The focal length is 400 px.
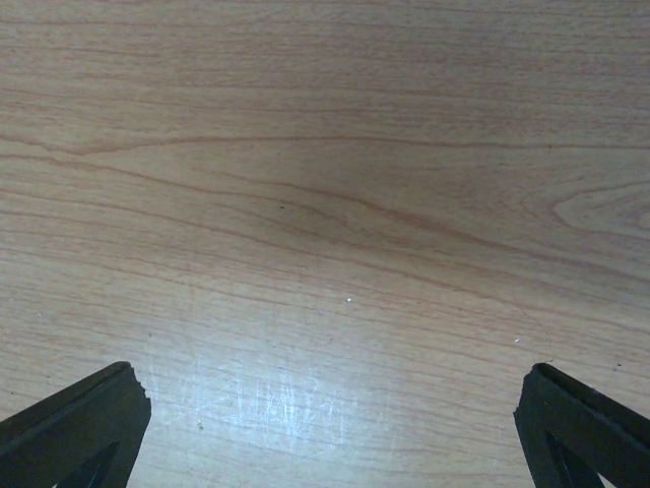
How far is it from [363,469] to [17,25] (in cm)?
20.3

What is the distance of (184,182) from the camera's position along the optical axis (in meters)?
0.141

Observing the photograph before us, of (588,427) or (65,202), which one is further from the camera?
(65,202)

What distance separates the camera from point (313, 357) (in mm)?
144

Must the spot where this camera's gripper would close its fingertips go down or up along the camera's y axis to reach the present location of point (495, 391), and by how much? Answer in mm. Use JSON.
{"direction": "down", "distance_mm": 18}

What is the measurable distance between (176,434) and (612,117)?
18.9 centimetres

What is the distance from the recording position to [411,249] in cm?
13.5

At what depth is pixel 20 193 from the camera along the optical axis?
0.486ft

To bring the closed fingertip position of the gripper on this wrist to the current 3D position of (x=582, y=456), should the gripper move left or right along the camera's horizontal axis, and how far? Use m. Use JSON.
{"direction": "right", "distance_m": 0.045}

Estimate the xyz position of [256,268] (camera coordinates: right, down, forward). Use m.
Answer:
(-0.025, 0.009, 0.142)

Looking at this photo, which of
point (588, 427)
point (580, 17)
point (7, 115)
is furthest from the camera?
point (7, 115)

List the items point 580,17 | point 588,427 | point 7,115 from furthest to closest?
point 7,115 > point 580,17 > point 588,427

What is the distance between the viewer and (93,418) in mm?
74

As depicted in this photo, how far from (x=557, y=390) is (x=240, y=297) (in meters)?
0.102

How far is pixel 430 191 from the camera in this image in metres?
0.132

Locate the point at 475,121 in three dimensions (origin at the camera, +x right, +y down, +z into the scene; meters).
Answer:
(0.048, -0.039, 0.128)

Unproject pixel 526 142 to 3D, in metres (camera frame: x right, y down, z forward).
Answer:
(0.065, -0.032, 0.127)

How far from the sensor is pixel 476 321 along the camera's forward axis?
13.6cm

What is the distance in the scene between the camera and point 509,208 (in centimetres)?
13.0

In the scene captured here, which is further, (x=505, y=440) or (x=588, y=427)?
(x=505, y=440)

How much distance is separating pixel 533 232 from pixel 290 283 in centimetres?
8.3

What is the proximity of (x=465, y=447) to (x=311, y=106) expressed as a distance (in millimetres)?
132

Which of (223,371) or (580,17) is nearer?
(580,17)

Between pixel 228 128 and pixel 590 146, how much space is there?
11.9cm

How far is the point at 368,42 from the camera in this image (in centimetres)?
12.8

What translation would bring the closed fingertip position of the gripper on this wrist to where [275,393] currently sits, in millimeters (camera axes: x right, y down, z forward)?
(-19, 22, 52)

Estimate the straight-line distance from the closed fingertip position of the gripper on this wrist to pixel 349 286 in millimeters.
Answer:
48
